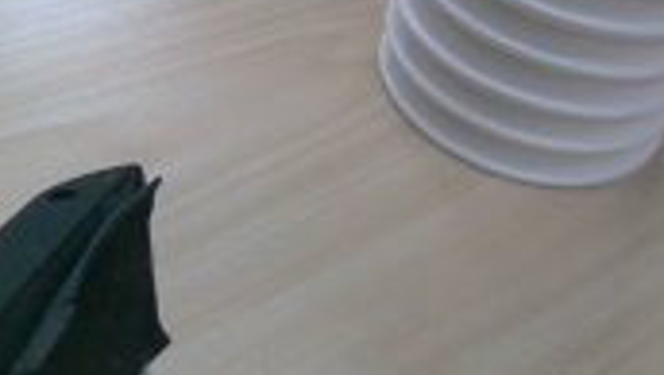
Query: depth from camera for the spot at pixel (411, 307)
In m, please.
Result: 0.192 m.
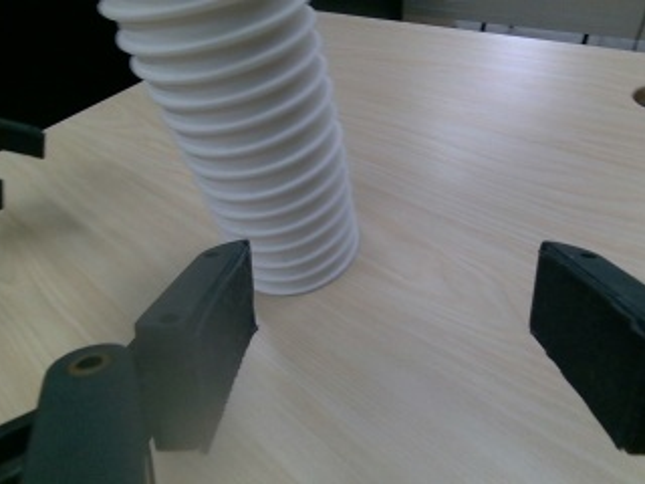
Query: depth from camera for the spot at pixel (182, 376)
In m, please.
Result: 0.071 m.
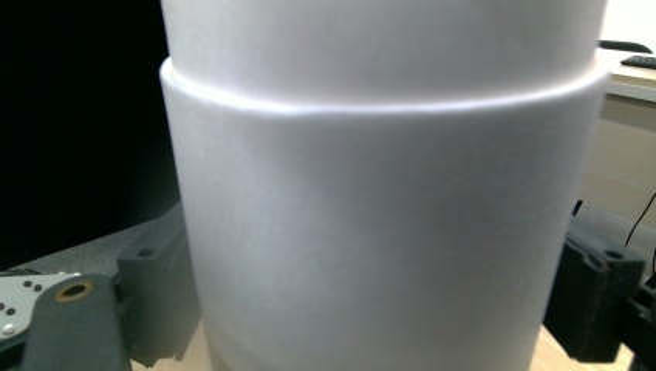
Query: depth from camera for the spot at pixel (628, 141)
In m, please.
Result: 1.275 m.
